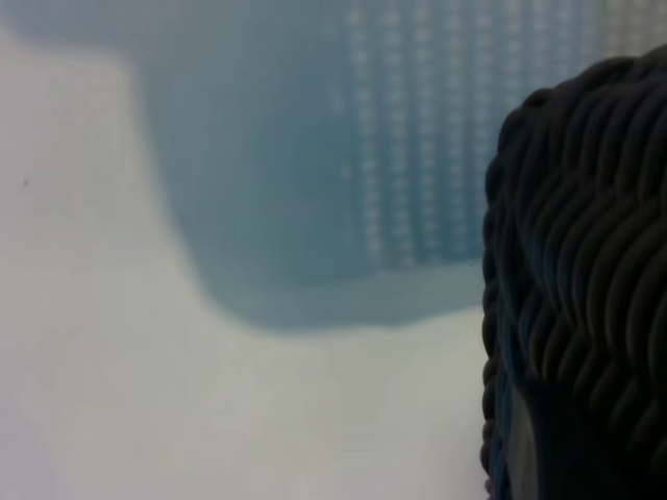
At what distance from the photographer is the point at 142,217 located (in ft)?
0.662

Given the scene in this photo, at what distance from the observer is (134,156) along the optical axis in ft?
0.625

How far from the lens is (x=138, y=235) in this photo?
20.5 centimetres
